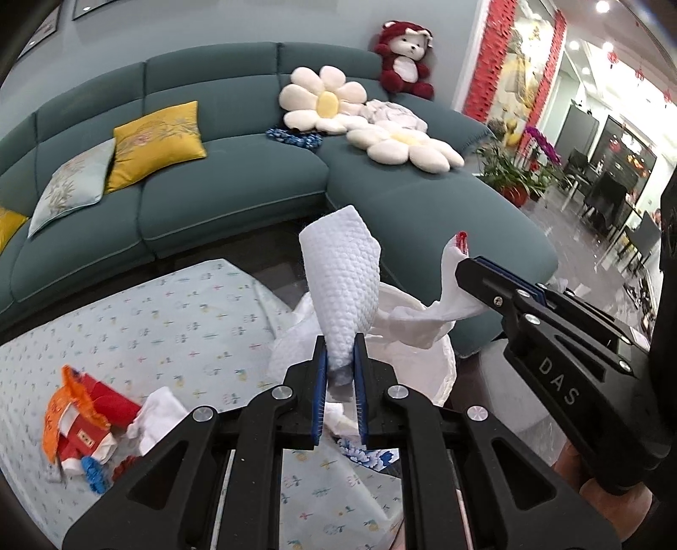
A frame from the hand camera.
Input: Find the depth of the white trash bag near 444,364. I need it in millimeters. Leave out the unit.
Output: 364
Input: Which is the more distant of the spot at 499,231 and the white quilted paper towel near 343,279?
Output: spot at 499,231
Input: Who's closer to the camera, the teal sofa near 237,178 or the patterned tablecloth near 178,322?
Output: patterned tablecloth
Input: Does the gap between the lens and the spot at 487,390 exceed 200 mm? (Y/N)
Output: Y
Input: From where this photo was taken, how far away is the spot at 298,111? I need it in millimeters. Leave out the unit.
Output: 1113
Input: At what distance from the camera does the spot at 373,411 appear? I need it in millimeters. Leave out the unit.
Output: 72
Input: Work out how far the spot at 292,444 is from the camera's viewpoint. I need it in millimeters. Leave out the unit.
Output: 66
